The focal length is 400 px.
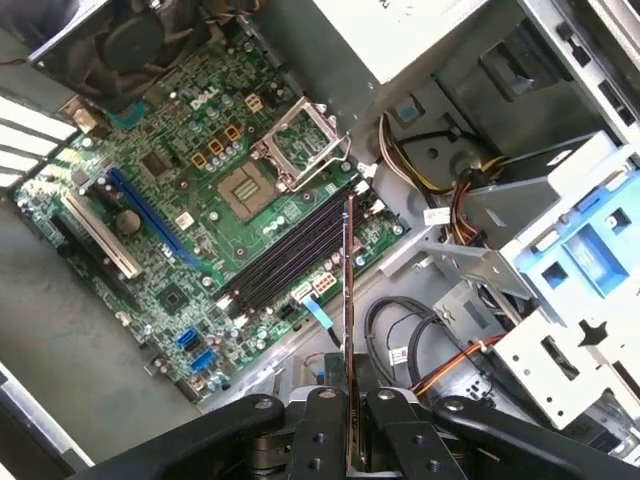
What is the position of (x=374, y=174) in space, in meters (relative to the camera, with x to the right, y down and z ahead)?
(0.048, -0.061, 0.349)

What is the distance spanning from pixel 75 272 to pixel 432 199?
0.319m

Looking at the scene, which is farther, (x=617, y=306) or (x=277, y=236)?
(x=277, y=236)

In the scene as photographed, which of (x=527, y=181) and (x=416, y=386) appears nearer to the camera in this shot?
(x=527, y=181)

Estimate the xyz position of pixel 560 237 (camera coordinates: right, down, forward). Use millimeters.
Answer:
(124, -3, 202)

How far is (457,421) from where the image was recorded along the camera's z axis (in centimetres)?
10.2

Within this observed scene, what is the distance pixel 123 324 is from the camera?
34.0 centimetres

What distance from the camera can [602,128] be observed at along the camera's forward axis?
0.223 metres

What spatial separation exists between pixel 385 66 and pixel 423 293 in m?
0.223

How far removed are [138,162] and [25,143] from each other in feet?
0.263

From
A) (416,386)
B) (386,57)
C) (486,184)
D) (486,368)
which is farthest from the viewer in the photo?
(486,368)

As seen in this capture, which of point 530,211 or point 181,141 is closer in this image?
point 530,211

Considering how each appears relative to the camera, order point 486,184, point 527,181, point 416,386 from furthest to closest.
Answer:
point 416,386
point 486,184
point 527,181

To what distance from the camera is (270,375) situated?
13.79 inches

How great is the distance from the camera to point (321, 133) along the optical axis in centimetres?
34.3

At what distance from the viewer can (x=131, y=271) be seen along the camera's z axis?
33.0cm

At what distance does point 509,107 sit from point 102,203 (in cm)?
33.7

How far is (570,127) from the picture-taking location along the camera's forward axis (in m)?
0.249

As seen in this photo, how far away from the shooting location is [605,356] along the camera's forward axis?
0.681 feet

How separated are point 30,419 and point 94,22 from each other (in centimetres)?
20.2

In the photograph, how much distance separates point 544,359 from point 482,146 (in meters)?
0.215

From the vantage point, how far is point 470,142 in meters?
0.361

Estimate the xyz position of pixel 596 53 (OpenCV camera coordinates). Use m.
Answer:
(0.139, -0.096, 0.197)
